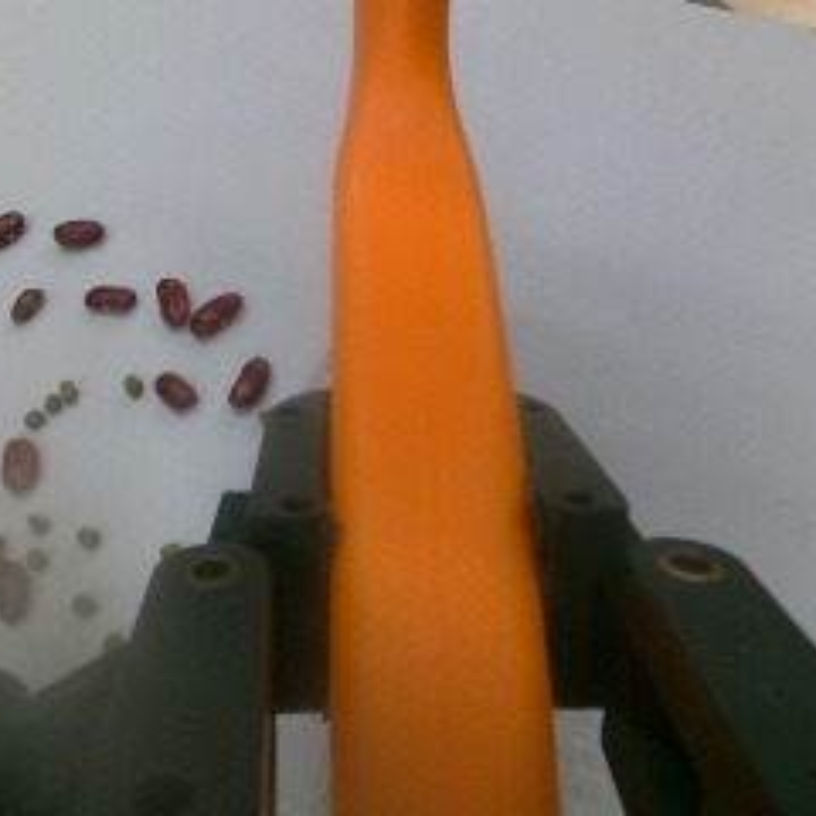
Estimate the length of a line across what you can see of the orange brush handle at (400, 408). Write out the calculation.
Actual span: about 2.1 cm
Endpoints: (334, 411), (514, 405)
Span in the image = sqrt((514 - 334)^2 + (411 - 405)^2) = 180 px
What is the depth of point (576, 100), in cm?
23.7
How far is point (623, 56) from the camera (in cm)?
24.7
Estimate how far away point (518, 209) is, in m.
0.216
